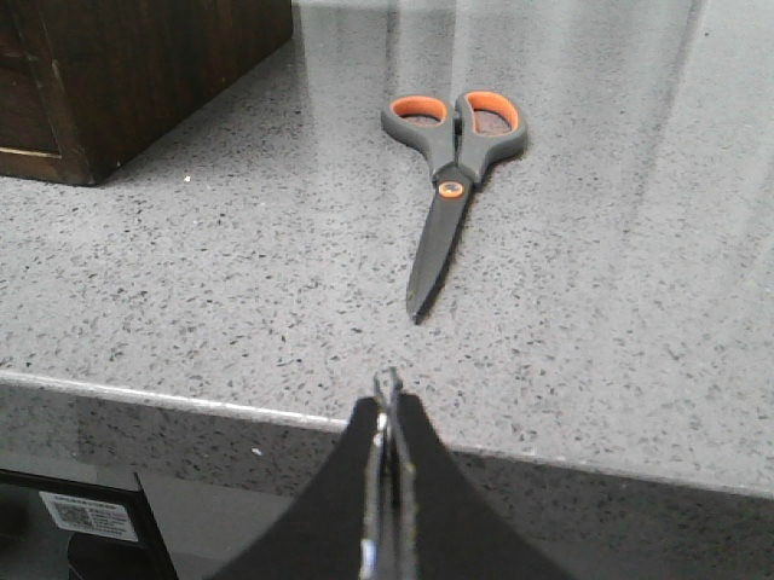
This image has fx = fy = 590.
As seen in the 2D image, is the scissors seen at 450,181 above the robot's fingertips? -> Yes.
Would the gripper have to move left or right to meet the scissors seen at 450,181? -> Right.
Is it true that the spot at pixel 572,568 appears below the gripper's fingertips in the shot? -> Yes.
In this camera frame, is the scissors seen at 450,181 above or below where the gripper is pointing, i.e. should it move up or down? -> Up.
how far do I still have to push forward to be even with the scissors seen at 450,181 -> 6.7 inches.
